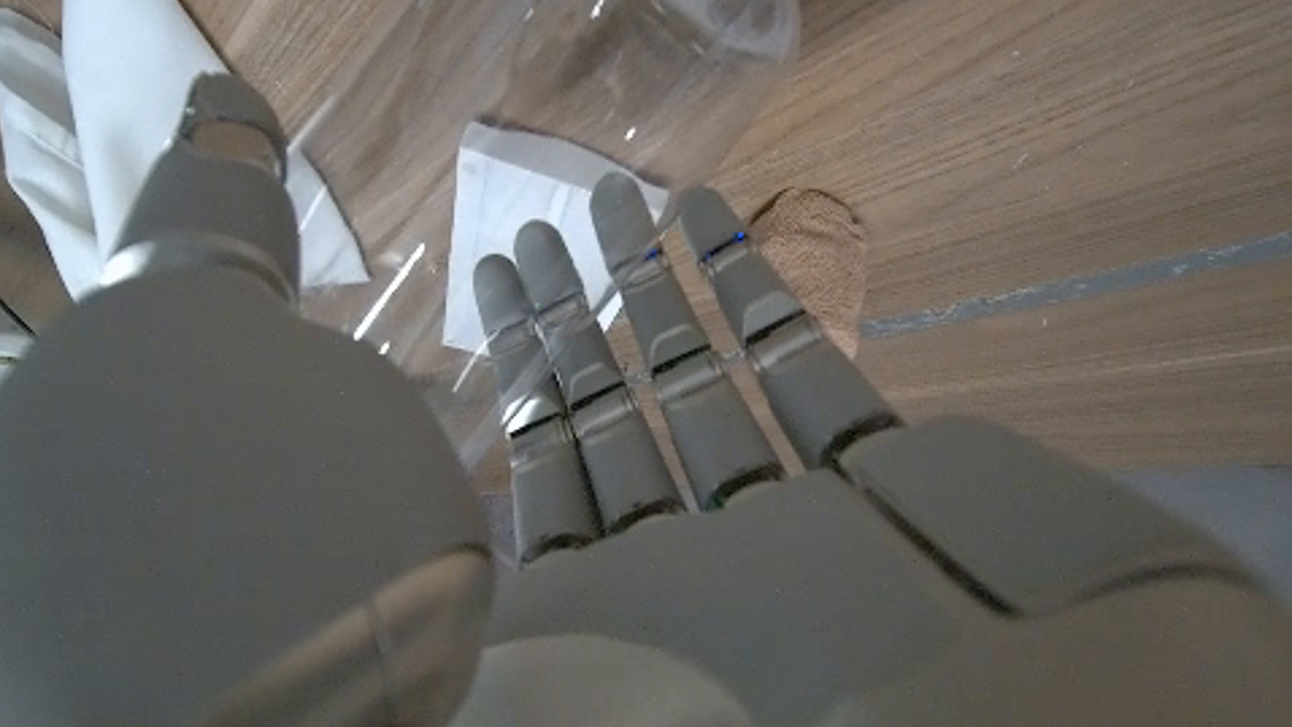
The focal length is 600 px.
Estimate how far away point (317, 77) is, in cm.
30.8
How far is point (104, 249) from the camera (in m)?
0.306
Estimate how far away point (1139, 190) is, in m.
0.264
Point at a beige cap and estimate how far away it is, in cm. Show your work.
Pixel: (814, 244)
Edges: (776, 196), (864, 302)
Span in pixels = sqrt((864 - 776)^2 + (302 - 196)^2) = 138 px
Real span ≈ 6.5 cm
Depth = focal length * real span / span in pixels = 600 * 6.5 / 138 = 28.3 cm
